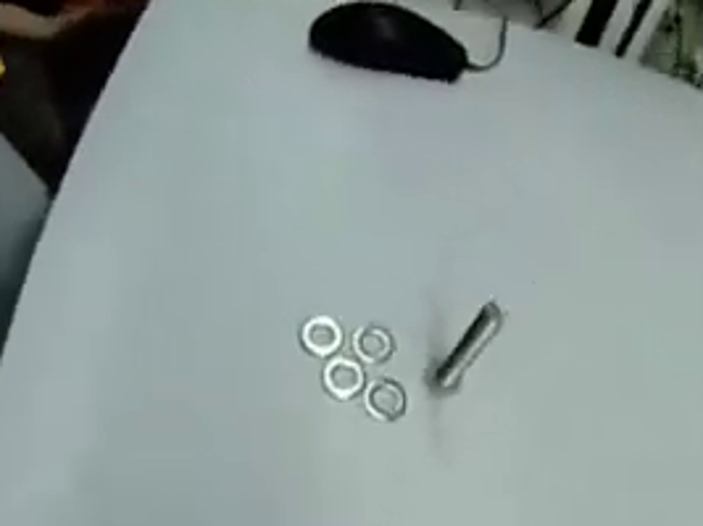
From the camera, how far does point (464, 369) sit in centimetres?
23.2

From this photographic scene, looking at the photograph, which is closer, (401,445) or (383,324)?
(401,445)

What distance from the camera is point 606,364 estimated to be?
0.27 m

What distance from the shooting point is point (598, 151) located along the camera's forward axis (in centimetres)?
38.7

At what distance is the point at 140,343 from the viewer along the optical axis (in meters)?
0.23

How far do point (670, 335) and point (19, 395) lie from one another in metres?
0.35

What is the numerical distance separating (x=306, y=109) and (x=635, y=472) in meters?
0.28

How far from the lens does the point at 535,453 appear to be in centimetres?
23.6

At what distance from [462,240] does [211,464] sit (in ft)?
0.58

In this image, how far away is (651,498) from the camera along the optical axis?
0.763 ft

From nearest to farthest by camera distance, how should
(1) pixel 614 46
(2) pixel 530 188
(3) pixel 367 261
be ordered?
(3) pixel 367 261 < (2) pixel 530 188 < (1) pixel 614 46

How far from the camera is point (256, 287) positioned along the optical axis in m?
0.26

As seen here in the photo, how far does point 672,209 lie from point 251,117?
0.30 m

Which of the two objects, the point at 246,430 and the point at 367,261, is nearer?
the point at 246,430

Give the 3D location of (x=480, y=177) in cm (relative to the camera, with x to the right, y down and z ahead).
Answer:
(8.0, -5.5, 33.8)

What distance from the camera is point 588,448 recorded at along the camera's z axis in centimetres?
24.3

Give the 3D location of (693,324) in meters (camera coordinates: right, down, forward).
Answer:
(0.219, 0.028, 0.305)

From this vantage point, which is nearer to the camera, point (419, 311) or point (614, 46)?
point (419, 311)

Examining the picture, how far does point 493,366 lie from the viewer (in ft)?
0.85

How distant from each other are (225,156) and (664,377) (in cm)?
28.1

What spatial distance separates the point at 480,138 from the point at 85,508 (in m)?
0.32

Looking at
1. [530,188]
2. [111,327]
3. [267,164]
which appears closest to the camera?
[111,327]

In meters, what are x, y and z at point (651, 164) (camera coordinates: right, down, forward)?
(0.240, -0.088, 0.395)
